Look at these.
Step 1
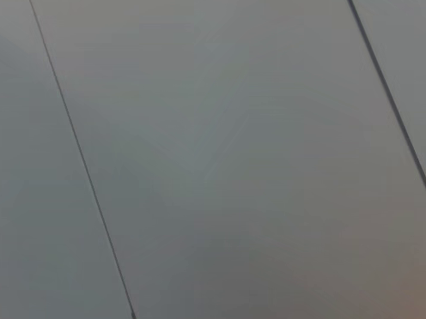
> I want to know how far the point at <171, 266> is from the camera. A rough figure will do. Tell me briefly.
Around 62 cm.
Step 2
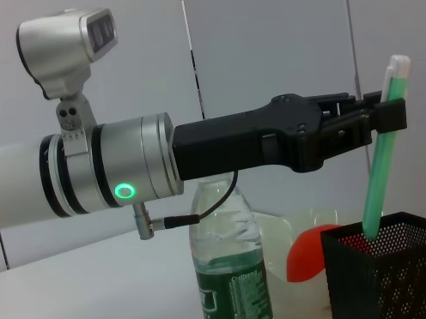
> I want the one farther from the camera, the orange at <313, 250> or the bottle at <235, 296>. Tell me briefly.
Probably the orange.
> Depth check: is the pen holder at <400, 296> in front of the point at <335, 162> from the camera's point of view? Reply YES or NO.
YES
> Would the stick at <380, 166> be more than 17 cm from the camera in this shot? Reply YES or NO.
YES
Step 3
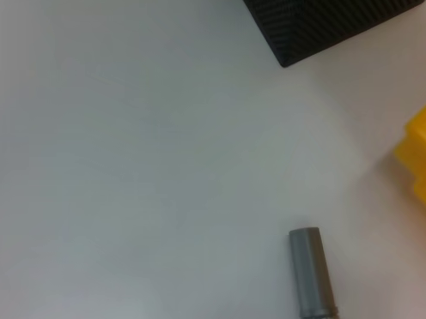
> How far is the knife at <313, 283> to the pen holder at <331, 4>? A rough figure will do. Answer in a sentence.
They're about 10 cm apart.
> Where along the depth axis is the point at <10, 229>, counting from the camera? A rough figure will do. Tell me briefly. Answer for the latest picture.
Somewhere near 21 cm.
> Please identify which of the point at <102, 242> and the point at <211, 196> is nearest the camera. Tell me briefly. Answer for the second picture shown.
Going with the point at <211, 196>.
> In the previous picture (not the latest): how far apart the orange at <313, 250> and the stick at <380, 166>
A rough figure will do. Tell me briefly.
About 16 cm apart.
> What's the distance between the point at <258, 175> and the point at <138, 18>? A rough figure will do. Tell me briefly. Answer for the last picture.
Best guess: 9 cm.
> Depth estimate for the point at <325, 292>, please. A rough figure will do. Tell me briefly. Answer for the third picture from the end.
Roughly 51 cm.
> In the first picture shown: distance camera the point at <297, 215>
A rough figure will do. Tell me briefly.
Estimated at 52 cm.
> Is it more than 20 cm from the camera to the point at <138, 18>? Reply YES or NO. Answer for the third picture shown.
YES
